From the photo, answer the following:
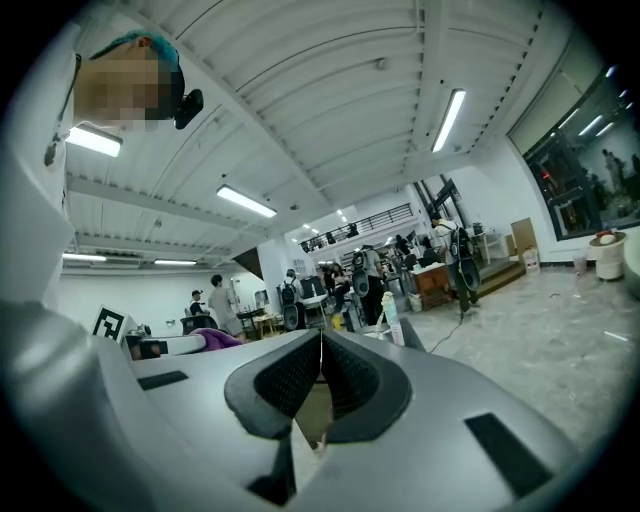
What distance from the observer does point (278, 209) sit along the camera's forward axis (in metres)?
3.184

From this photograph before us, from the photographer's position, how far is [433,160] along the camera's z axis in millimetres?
2609

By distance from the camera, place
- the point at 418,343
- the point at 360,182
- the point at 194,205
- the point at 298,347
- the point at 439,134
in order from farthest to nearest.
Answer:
the point at 360,182, the point at 194,205, the point at 439,134, the point at 418,343, the point at 298,347

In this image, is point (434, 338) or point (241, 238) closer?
point (434, 338)

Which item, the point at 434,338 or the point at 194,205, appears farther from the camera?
the point at 194,205

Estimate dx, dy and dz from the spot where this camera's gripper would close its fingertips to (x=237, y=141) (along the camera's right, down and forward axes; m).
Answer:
(-0.951, -1.353, 1.250)

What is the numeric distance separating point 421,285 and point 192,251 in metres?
5.451

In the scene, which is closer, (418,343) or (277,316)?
(418,343)

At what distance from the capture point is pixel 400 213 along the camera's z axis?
4.485 meters

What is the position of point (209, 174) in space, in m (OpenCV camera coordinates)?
(-1.518, -1.097, 1.634)

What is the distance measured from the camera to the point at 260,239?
410.4cm

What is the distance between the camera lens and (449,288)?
7.878 feet

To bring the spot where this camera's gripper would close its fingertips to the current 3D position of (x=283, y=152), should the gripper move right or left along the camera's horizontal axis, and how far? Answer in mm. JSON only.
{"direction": "left", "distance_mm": 444}

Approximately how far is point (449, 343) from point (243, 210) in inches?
153.75

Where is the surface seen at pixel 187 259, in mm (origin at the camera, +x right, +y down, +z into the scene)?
(-3683, 117, 3366)

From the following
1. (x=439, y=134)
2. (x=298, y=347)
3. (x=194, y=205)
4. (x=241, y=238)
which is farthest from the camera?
(x=241, y=238)

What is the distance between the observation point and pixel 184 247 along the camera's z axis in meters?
3.154

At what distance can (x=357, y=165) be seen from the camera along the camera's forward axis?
245.0 centimetres

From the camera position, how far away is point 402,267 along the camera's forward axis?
344.1 centimetres

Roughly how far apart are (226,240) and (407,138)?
470.0 cm

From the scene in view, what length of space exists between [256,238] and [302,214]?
1.561m

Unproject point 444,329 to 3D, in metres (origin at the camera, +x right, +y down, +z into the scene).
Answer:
(1.688, 1.020, 1.615)

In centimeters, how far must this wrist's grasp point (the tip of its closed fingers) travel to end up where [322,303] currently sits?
330.3

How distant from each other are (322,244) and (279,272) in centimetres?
158.4

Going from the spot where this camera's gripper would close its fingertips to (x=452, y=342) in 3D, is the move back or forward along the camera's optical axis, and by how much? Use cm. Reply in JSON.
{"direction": "forward", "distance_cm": 118.3}

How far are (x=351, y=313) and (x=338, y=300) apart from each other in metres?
0.432

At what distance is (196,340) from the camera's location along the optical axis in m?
0.177
